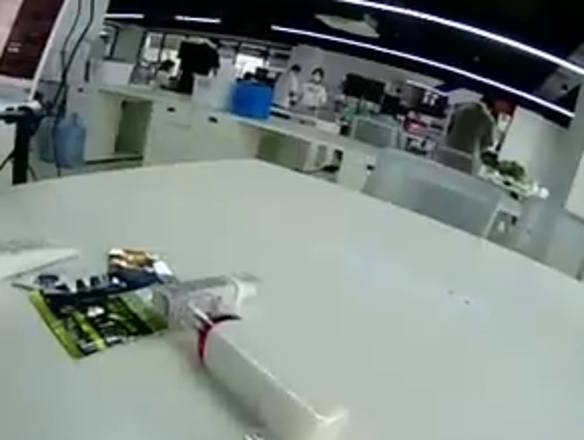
Point column 346, row 215 is how far from point column 530, row 141, in centimeters? Digits only.
518.8
Point column 109, row 354 is how far from point column 474, row 282, in centimeters? Digits only.
61.0
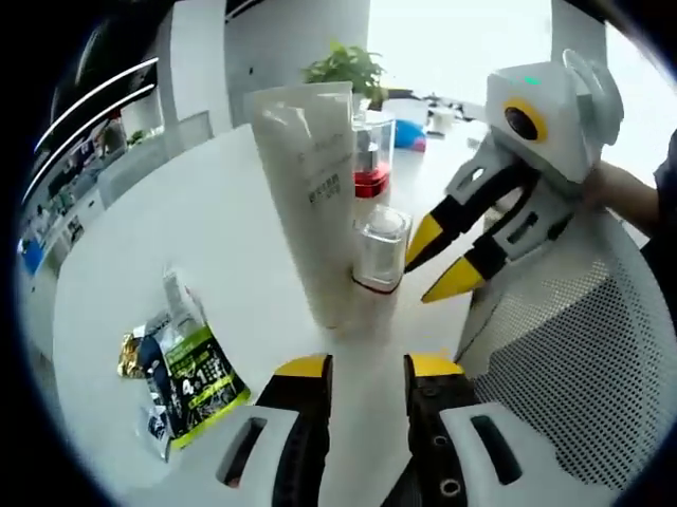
Point column 275, row 148 is how far from point column 452, row 207, in centimeters? Digits only.
12.5
Point column 238, row 288 is how far from point column 359, row 391, in centimeters? Digits only.
16.7
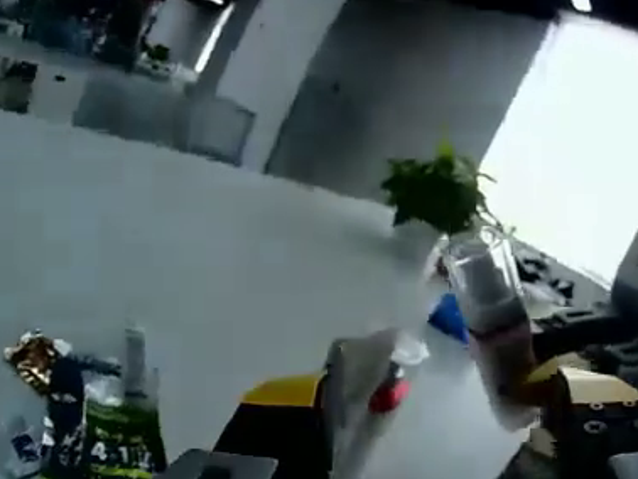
Point column 407, row 63 is how far from point column 569, row 429, in centimeters? Digits only.
305.1
Point column 473, row 429 is how far from point column 313, row 98, in centimeters? Digits only.
331.7
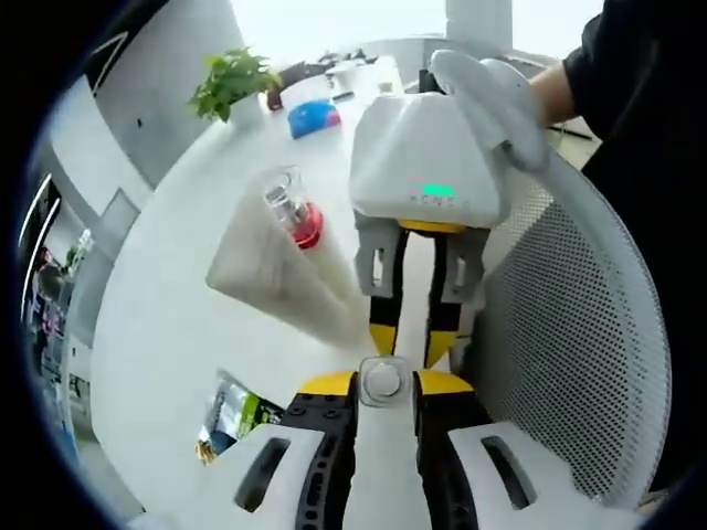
Point column 414, row 277 is how far from point column 366, row 417, in centimeters? Digits only.
16.3
Point column 305, row 163 is how far from point column 236, row 180, in centimeters? Digits only.
19.2
